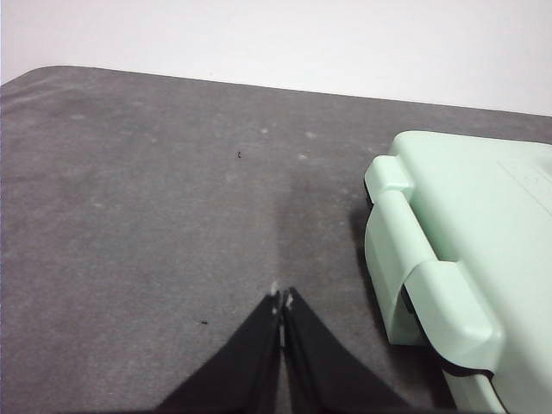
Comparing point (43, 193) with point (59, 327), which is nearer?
point (59, 327)

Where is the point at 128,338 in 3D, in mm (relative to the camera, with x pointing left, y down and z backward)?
(92, 79, -236)

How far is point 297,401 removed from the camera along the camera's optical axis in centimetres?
9.9

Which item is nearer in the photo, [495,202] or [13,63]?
[495,202]

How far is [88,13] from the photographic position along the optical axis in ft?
2.018

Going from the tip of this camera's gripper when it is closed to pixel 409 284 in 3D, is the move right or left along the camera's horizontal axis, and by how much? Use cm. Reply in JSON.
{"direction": "right", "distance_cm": 6.7}

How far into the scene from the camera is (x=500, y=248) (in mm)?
205

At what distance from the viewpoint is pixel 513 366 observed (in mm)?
161

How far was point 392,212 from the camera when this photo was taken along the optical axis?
0.839 ft

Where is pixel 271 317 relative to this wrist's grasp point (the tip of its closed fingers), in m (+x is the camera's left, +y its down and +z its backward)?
(0.004, -0.002, 0.024)

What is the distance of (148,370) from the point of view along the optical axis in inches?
8.71

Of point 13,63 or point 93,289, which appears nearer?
point 93,289

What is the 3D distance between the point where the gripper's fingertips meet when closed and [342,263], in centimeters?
19.9

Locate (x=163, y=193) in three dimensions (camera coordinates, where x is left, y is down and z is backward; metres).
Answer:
(0.112, -0.013, -0.370)

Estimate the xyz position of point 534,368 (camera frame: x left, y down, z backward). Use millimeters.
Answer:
(-98, 63, -153)

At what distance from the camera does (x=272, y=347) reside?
0.316 ft

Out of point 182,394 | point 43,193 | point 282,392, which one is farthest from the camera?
point 43,193

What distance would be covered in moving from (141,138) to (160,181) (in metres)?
0.104

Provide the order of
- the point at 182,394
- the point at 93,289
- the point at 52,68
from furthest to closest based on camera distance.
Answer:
the point at 52,68, the point at 93,289, the point at 182,394

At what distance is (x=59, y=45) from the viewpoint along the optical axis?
2.096 feet

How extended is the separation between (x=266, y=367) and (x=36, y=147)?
1.401ft

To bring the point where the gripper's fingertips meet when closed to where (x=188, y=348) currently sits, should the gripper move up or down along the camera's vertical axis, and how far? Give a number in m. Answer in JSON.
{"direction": "down", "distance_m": 0.055}

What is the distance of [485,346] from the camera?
16.9 cm

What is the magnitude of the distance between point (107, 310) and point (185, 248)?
0.074 m

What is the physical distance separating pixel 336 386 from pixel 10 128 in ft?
1.661

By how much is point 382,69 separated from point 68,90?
497mm

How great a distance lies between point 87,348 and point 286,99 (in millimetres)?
502
